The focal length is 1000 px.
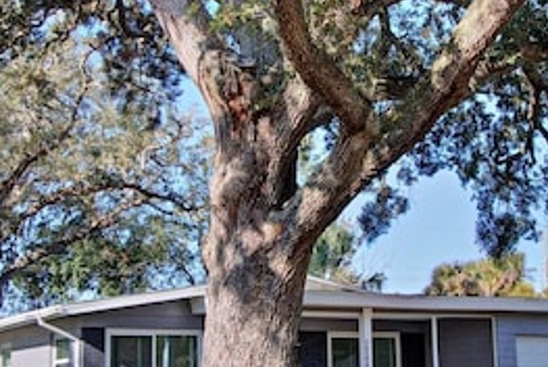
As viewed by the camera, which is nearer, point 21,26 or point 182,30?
point 182,30

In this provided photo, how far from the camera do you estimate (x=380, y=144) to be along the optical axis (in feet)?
36.0

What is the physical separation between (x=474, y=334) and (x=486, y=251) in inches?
73.9

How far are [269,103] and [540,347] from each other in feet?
32.4

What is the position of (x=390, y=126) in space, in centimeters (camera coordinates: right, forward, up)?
(128, 1093, 62)

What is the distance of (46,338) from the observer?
1781 centimetres

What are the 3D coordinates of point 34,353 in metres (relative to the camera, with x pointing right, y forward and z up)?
(-4.26, 18.16, -3.04)

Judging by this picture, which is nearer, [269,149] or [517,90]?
[269,149]

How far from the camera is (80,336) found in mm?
16570

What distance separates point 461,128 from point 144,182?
39.6 ft

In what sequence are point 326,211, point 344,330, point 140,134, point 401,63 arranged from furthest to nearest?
point 140,134, point 344,330, point 401,63, point 326,211

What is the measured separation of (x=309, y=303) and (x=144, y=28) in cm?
568

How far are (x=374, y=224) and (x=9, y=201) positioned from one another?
11067mm

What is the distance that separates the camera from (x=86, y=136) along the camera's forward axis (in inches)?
1055

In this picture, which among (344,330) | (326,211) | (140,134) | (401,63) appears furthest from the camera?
(140,134)

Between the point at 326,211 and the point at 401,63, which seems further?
the point at 401,63

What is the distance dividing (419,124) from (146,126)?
1295 cm

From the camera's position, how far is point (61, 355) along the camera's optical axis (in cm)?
1736

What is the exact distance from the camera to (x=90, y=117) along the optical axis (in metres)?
26.9

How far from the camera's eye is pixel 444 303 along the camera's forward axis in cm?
1793

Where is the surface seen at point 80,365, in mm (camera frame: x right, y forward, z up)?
(-3133, 16460, -2966)

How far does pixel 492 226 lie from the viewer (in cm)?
1966

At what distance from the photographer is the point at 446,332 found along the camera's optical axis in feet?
64.7
